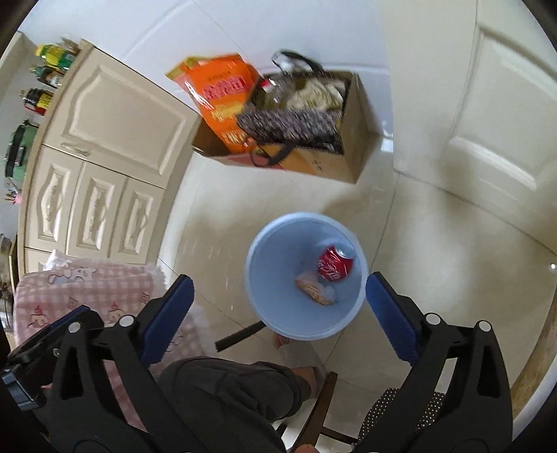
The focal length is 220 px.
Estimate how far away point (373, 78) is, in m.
0.384
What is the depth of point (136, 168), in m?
0.780
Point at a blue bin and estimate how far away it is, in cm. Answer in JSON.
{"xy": [264, 244], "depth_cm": 45.8}
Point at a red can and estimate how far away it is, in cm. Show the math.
Pixel: (334, 265)
Edge pixels: (320, 256), (348, 275)
Size in the image = √((348 − 320)² + (275 − 256)²) = 34 px
Physical size ≈ 9.5 cm
Depth = focal length × physical size / size in the image = 220 × 9.5 / 34 = 61.5 cm
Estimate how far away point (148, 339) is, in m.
0.061
